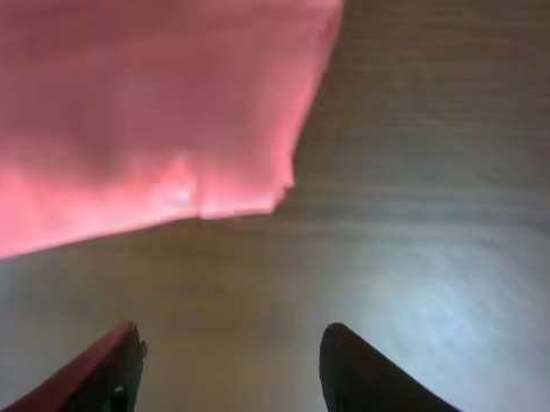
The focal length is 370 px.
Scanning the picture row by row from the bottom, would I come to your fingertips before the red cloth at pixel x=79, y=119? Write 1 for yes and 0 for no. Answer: 1.
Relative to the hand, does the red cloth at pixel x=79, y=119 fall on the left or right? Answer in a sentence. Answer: In the photo, the red cloth at pixel x=79, y=119 is found to the left of the gripper.
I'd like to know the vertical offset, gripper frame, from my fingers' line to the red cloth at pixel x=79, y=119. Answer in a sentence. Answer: Aligning the fingers with the red cloth at pixel x=79, y=119, as seen in the wrist camera, takes a vertical move of 3.9 cm up.
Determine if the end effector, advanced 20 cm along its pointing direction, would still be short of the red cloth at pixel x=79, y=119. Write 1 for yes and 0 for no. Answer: 0
